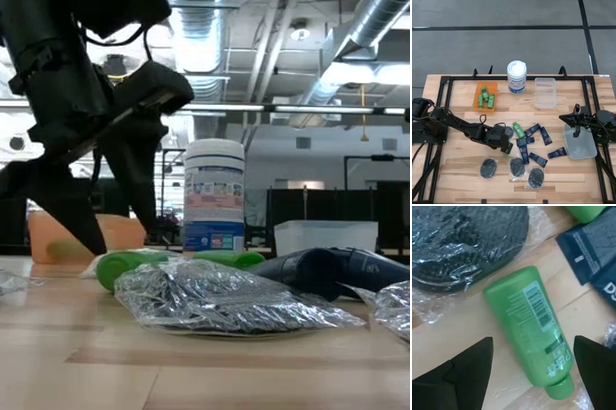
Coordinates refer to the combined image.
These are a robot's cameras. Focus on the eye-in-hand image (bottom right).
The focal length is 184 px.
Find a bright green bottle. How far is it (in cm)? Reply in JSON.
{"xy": [532, 333], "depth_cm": 11.4}
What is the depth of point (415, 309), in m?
0.11
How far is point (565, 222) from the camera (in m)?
0.14
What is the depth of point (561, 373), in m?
0.13
